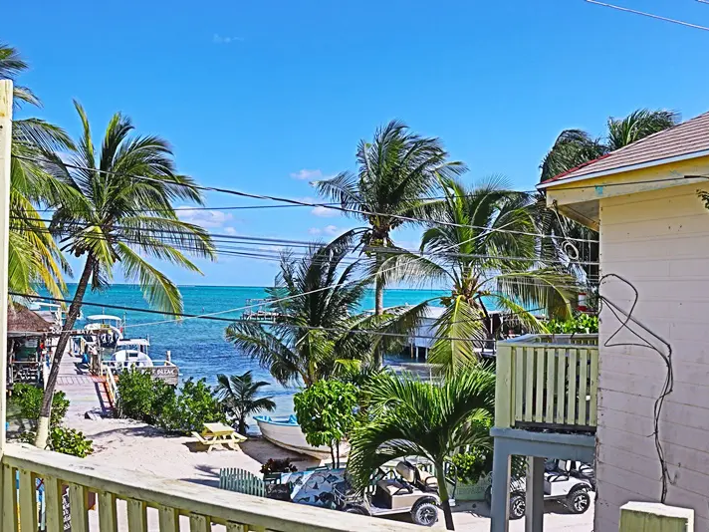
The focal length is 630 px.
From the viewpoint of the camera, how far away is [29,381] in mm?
25925

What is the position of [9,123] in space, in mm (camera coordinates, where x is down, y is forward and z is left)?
(-517, 2303, 1248)

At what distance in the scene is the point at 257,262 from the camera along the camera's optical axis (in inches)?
610

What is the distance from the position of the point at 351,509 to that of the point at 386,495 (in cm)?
95

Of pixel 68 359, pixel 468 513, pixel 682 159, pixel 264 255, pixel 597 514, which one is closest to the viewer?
pixel 682 159

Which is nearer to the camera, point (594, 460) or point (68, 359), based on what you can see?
point (594, 460)

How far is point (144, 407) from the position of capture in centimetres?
2151

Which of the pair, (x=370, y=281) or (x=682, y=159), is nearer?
(x=682, y=159)

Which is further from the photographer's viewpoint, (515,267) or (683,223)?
(515,267)

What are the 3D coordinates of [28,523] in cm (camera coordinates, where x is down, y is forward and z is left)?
(86, 213, 109)

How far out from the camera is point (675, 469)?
518cm

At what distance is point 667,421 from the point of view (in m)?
5.27

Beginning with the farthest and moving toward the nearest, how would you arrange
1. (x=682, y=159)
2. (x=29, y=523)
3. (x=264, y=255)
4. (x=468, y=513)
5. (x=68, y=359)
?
(x=68, y=359), (x=264, y=255), (x=468, y=513), (x=682, y=159), (x=29, y=523)

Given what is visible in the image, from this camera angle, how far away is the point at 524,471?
30.5ft

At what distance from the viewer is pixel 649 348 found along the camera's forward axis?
5.44 meters

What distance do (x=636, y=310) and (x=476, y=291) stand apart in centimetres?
927

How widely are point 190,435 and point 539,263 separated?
1122cm

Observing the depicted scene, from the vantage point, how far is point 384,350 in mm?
17396

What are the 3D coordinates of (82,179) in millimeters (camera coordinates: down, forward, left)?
(-2016, 14873, 6371)

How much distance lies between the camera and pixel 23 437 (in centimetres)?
1540

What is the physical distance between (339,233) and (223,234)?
691 centimetres

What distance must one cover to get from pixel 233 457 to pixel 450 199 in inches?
339

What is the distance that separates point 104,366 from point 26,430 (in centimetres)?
1603
